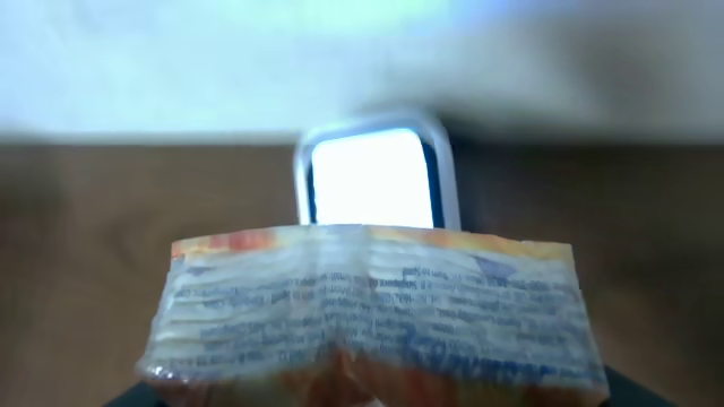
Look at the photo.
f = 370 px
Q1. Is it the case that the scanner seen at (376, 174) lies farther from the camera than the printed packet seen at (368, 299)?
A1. Yes.

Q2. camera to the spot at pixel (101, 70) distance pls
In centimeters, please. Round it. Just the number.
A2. 26

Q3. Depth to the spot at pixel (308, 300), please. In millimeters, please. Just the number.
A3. 64

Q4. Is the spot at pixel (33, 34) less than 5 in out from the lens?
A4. No.

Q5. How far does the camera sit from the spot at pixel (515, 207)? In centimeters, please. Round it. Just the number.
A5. 25

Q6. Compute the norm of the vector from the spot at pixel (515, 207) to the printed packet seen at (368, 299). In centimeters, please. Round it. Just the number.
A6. 22

